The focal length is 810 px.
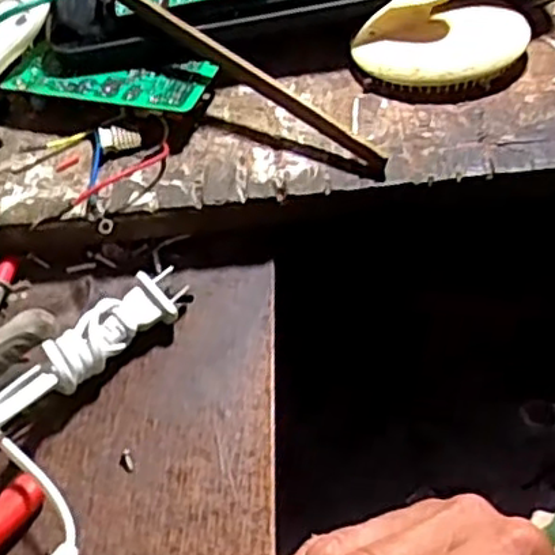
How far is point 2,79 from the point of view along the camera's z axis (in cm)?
44.6

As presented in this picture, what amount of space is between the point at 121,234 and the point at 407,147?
0.498 ft

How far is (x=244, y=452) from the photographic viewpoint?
34.8 centimetres

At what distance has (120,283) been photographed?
0.413 meters

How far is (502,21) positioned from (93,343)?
27.7 centimetres

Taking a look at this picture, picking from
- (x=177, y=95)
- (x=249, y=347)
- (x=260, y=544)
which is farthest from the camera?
(x=177, y=95)

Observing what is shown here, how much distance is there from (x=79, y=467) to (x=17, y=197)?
145 mm

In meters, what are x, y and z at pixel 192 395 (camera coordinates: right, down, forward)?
(-0.039, 0.053, 0.370)

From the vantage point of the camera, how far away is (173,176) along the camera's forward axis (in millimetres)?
412

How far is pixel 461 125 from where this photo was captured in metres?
0.414

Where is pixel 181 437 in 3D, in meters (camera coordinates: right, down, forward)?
(-0.042, 0.070, 0.355)

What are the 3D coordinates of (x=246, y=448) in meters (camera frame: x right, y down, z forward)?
(-0.013, 0.073, 0.349)

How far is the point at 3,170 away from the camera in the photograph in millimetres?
424

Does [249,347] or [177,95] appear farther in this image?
[177,95]

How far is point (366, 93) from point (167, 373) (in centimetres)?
18.5

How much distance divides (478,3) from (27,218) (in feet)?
0.870

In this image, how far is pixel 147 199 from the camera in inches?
15.82

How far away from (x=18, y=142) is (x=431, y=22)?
23.2cm

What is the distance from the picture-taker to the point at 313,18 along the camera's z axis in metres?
0.439

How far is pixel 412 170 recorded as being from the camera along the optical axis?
398 mm

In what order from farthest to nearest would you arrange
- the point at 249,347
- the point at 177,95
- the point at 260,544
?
the point at 177,95, the point at 249,347, the point at 260,544

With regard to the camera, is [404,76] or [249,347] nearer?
[249,347]

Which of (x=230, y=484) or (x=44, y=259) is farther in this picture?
(x=44, y=259)
